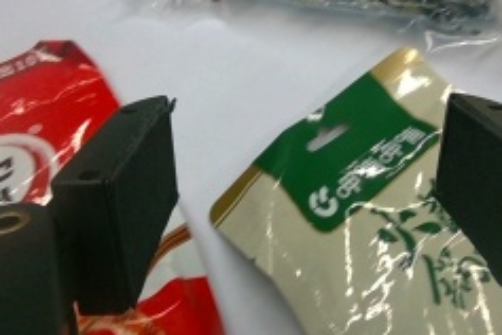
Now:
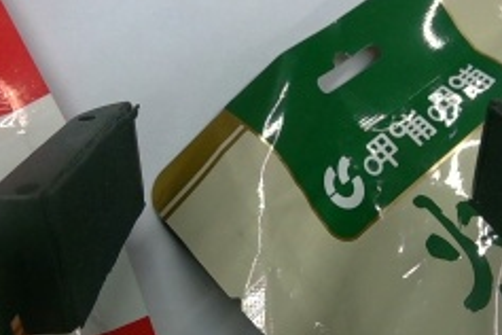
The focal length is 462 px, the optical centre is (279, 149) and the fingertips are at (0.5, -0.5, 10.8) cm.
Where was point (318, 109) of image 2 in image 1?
[307, 160]
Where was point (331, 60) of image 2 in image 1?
[316, 132]
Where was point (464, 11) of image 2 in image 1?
[406, 95]
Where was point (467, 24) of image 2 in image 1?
[408, 102]
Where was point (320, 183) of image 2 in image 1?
[307, 202]
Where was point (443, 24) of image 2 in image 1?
[391, 104]
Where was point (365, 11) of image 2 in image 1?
[338, 101]
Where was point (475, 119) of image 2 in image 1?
[411, 159]
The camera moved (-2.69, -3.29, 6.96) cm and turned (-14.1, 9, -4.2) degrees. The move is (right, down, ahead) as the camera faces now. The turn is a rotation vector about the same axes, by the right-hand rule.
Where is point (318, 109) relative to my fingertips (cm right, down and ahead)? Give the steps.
In image 1: (307, 160)
Lens distortion: small
Corrected for the turn = (307, 160) rotated by (14.1, -9, 4.2) degrees = (237, 44)
Shift in x = 237 - 318 = -81 px
Pixels from centre = 237 - 279 = -42 px
Depth = (focal length * move right - pixels from centre * move ahead) / shift = (462 * (-2.69) - (-42) * 6.96) / (-81) = (-1242.78 - (-292.32)) / (-81) = -950.46 / (-81) = 11.7 cm
Right of the camera = (x - centre x) * depth / focal length = (318 - 279) * 11.7 / 462 = 1.0 cm
Down from the camera = (y - centre y) * depth / focal length = (109 - 149) * 11.7 / 462 = -1.0 cm
Offset = (right, down, depth) - fingertips = (1.0, -1.0, 11.7) - (0.5, -0.5, 10.8) = (0.5, -0.5, 0.9) cm
Would the fingertips close on that exact spot? maybe
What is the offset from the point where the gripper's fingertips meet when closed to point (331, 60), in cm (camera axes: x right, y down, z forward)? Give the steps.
In image 1: (316, 132)
Lens distortion: small
Corrected for the turn = (316, 132) rotated by (14.1, -9, 4.2) degrees = (249, 15)
Shift in x = 249 - 331 = -82 px
Pixels from centre = 249 - 279 = -30 px
Depth = (focal length * move right - pixels from centre * move ahead) / shift = (462 * (-2.69) - (-30) * 6.96) / (-82) = (-1242.78 - (-208.8)) / (-82) = -1033.98 / (-82) = 12.6 cm
Right of the camera = (x - centre x) * depth / focal length = (331 - 279) * 12.6 / 462 = 1.4 cm
Down from the camera = (y - centre y) * depth / focal length = (60 - 149) * 12.6 / 462 = -2.4 cm
Offset = (right, down, depth) - fingertips = (1.4, -2.4, 12.6) - (0.5, -0.5, 10.8) = (0.9, -1.9, 1.8) cm
Would the fingertips close on that exact spot? no
